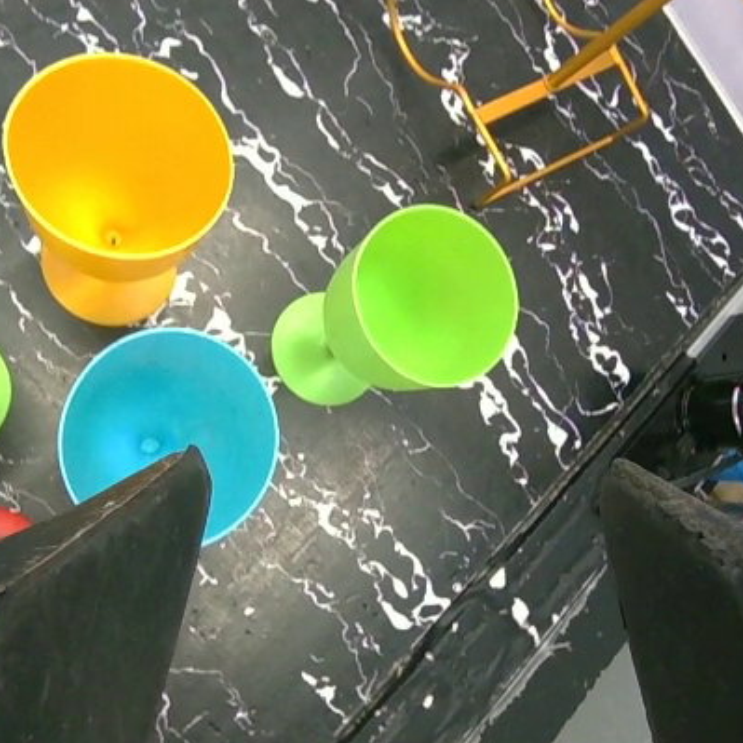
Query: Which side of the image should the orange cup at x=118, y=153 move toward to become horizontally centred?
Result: Right.
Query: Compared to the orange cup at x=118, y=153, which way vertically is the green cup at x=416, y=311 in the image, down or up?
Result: Down.
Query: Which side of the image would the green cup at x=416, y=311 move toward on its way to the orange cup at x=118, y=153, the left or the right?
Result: Left.
